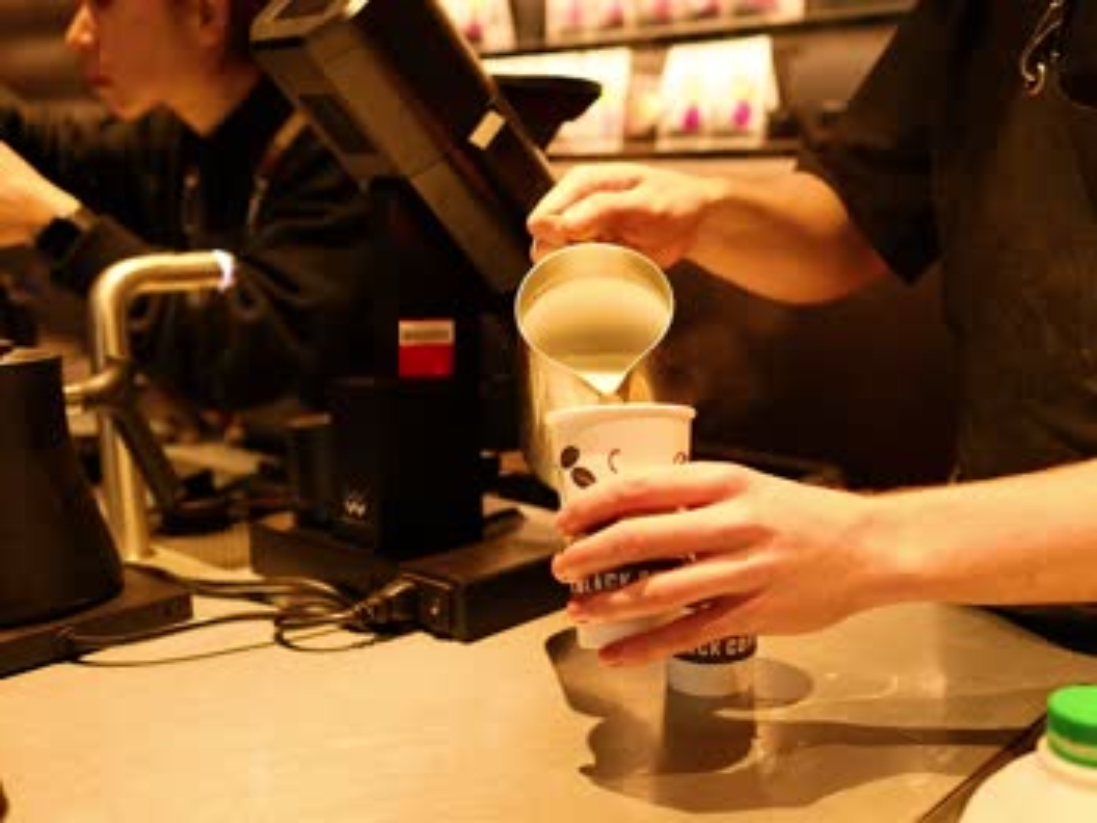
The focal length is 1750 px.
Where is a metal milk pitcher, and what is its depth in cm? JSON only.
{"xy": [587, 335], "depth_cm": 87.6}
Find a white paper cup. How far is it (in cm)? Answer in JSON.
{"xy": [609, 456], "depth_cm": 75.8}
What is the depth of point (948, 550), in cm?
77.4
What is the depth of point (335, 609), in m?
1.026
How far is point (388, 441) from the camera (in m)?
1.024
